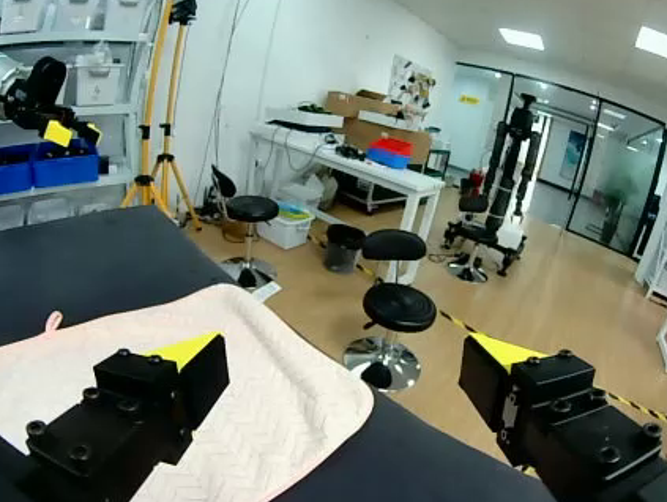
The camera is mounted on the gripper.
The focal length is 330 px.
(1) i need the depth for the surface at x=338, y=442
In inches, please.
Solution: Approx. 13.1 inches.
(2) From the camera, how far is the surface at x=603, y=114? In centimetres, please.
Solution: Approx. 298.5 centimetres.
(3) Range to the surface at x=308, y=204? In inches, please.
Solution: Approx. 106.2 inches.
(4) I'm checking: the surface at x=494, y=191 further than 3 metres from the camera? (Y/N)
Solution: N.
